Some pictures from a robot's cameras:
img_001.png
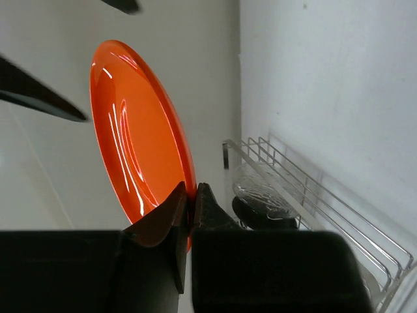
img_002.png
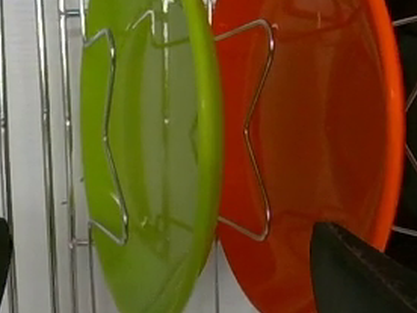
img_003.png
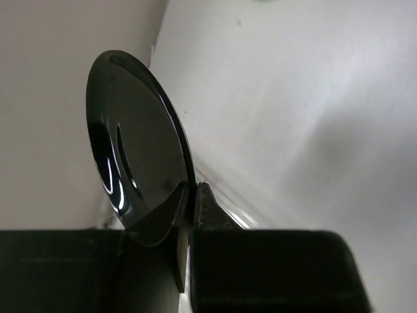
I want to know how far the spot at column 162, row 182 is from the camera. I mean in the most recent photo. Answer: 18.8 cm
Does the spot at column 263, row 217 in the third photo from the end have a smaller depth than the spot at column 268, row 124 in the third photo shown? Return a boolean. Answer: False
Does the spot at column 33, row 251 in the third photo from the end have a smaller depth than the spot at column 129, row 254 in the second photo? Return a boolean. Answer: True
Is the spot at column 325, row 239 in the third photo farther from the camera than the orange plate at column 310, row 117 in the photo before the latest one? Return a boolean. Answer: False
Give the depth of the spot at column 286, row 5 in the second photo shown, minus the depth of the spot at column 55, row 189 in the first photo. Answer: -45.0 cm
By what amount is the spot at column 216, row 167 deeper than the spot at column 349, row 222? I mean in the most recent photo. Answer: 15.8 cm
